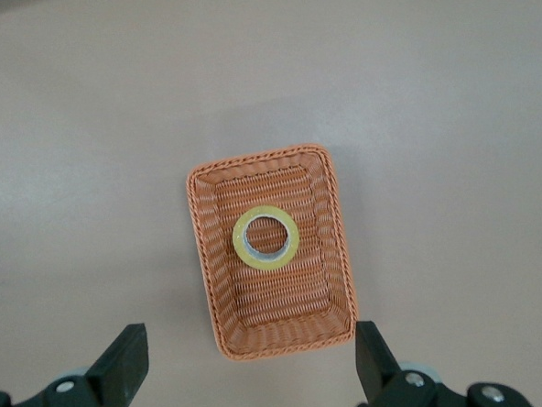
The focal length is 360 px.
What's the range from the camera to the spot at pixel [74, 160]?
About 66 cm.
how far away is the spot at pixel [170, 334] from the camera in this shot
Close to 67 cm.
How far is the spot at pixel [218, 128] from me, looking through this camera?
It's about 64 cm away.
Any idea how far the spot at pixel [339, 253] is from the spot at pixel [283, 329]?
About 18 cm, straight-line.
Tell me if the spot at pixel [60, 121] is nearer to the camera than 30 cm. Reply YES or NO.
NO
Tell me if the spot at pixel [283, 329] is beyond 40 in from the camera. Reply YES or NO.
NO
